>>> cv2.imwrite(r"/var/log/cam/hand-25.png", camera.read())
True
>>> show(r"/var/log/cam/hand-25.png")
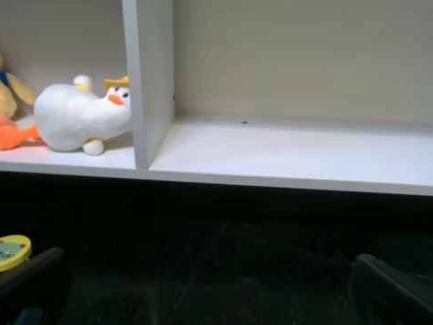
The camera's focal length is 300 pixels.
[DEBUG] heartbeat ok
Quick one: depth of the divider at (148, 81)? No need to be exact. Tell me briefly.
Somewhere near 30 cm.
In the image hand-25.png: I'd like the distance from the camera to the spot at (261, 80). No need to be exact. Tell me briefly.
It's about 43 cm away.
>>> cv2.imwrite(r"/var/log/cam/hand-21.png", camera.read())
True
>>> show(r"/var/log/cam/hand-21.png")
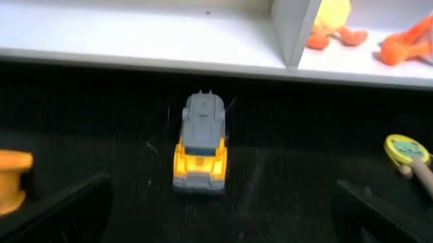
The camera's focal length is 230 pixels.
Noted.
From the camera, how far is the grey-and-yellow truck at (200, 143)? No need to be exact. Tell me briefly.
I'd say 23 cm.
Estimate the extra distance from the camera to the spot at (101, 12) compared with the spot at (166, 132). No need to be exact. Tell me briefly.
Roughly 5 cm farther from the camera.
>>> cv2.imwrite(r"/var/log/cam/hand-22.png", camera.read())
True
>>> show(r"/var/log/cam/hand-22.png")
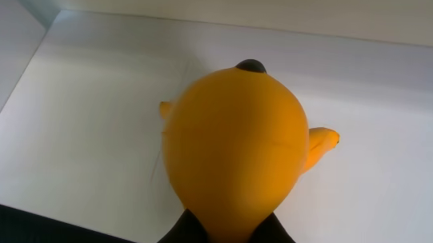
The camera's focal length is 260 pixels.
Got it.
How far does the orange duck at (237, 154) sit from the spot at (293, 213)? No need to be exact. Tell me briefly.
Close to 12 cm.
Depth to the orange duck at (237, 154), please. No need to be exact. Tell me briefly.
Somewhere near 7 cm.
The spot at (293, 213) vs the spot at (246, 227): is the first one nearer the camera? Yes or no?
No
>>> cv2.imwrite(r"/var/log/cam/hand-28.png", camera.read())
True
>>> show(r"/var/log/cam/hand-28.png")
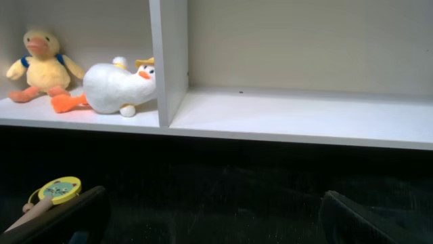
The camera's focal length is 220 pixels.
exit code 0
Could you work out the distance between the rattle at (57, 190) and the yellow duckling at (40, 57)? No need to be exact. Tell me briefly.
The distance is about 24 cm.
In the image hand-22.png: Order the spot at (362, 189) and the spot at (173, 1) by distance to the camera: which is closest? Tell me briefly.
The spot at (362, 189) is closest.
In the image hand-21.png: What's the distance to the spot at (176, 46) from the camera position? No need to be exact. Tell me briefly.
It's about 30 cm away.
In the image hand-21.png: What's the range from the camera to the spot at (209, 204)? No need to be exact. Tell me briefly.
About 25 cm from the camera.
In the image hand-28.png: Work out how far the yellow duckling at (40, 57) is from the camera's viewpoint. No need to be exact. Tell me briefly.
Somewhere near 38 cm.
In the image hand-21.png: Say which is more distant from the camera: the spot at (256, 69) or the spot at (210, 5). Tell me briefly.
That's the spot at (210, 5).
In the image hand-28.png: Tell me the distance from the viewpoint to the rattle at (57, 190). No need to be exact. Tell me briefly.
30 cm from the camera.
